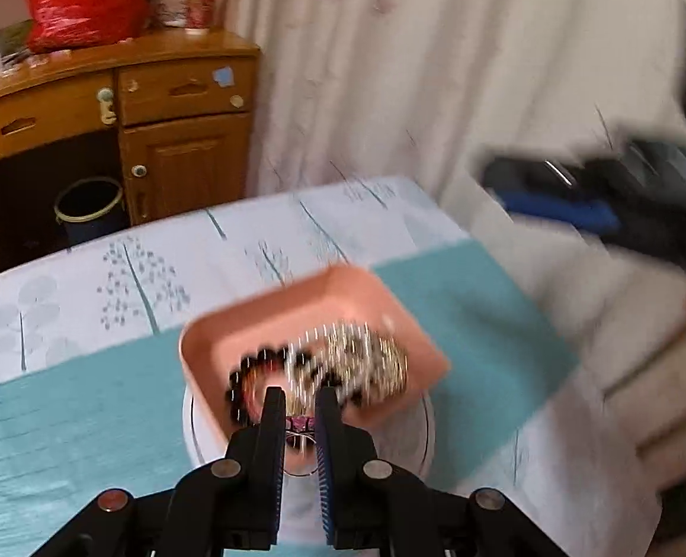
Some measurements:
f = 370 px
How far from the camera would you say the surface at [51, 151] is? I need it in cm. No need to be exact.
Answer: 86 centimetres.
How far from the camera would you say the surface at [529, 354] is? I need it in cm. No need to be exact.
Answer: 38 centimetres.
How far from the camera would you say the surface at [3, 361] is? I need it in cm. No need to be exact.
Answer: 20 centimetres.
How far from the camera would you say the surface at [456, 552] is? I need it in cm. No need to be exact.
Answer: 5 centimetres.
